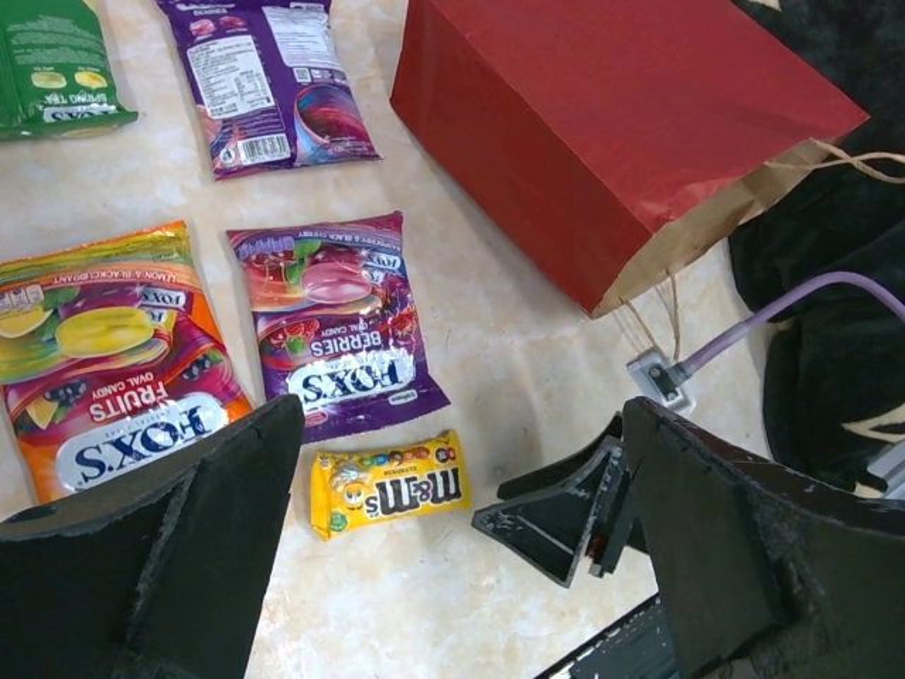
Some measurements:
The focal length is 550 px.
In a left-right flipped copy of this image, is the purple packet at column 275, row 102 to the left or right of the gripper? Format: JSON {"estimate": "right"}
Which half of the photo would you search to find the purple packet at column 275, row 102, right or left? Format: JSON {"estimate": "left"}
